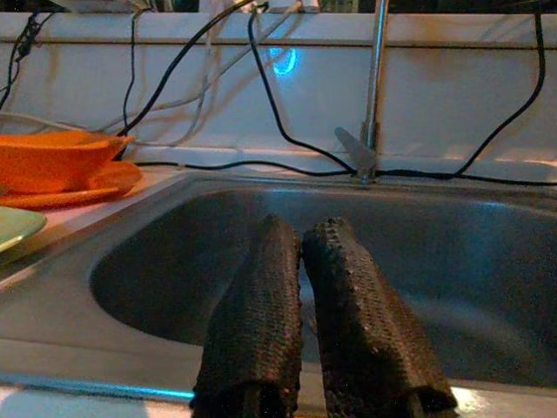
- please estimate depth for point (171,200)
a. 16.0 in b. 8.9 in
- a
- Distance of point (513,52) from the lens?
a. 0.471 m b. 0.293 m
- a
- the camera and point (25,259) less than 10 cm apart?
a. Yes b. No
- b
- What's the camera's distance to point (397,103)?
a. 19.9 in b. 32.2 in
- a
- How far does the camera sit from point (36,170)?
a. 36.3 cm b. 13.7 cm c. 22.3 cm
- a
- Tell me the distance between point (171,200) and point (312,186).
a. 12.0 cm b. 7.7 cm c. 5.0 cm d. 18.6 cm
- d
